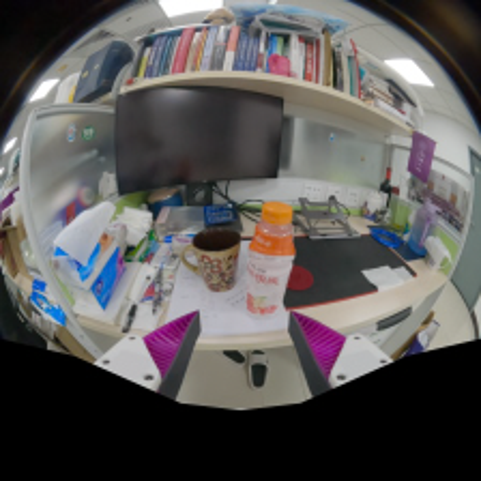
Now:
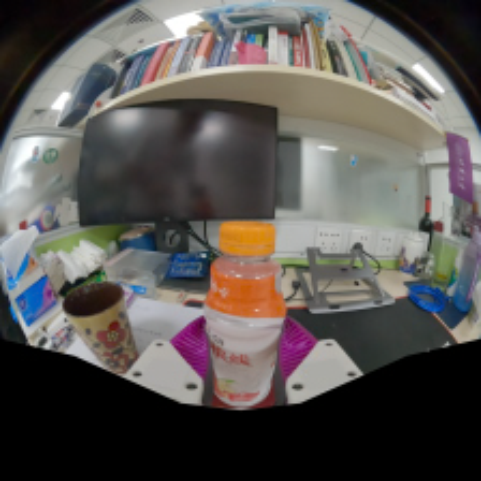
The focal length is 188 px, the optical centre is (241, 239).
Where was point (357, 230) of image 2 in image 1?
[332, 187]
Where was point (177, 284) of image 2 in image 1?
hidden
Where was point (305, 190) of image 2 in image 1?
[296, 156]
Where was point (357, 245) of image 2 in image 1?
[332, 197]
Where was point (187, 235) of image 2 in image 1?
[212, 191]
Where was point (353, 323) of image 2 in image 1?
[336, 245]
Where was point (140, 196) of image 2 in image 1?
[181, 165]
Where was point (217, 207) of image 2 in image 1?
[240, 170]
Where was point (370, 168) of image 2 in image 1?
[344, 142]
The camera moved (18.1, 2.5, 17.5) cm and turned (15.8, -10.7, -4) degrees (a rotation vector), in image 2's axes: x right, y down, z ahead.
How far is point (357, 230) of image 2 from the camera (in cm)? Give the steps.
In image 1: (332, 187)
Lens distortion: too large to triangulate
Depth ≈ 50.5 cm
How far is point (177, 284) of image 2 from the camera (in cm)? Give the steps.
In image 1: hidden, so can't triangulate
Depth ≈ 41.9 cm
